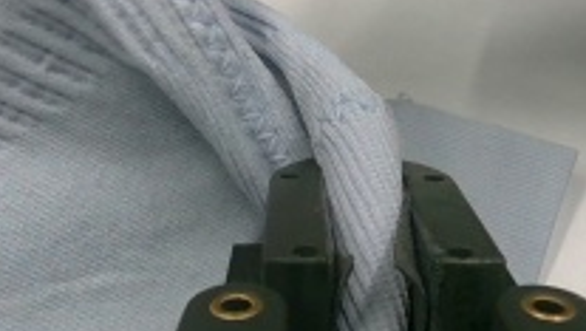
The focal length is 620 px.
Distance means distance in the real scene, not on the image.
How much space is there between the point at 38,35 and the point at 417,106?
12.6cm

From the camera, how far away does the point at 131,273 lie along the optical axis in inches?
6.32

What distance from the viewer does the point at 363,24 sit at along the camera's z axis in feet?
0.827

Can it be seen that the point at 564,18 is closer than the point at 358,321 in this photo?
No

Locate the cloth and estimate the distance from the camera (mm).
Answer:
(358, 247), 95 mm

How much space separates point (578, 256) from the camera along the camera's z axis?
17.4cm

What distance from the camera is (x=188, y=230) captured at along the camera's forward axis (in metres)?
0.163

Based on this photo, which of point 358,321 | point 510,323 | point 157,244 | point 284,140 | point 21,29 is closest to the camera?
point 510,323

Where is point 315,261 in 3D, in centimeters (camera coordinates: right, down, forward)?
(0.3, 1.3, 7.9)

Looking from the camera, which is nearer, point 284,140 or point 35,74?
point 284,140

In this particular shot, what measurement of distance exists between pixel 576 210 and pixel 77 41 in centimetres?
14.7

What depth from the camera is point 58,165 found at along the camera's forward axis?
154mm

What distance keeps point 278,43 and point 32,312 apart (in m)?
0.093

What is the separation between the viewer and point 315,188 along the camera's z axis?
10.1 cm

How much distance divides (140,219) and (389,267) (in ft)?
0.283

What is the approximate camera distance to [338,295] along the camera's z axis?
9.0 cm

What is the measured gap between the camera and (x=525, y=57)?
232mm

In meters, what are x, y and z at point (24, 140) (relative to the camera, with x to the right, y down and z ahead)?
(-0.065, -0.006, 0.152)
